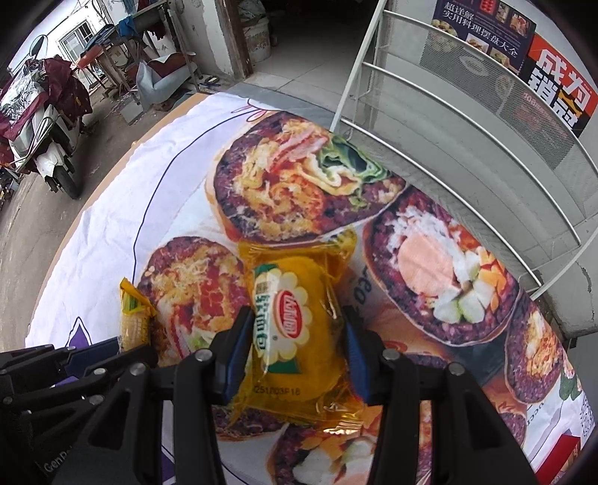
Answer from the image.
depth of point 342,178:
163 millimetres.
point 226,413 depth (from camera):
114 millimetres.
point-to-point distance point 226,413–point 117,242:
168 millimetres.
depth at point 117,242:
162 millimetres.
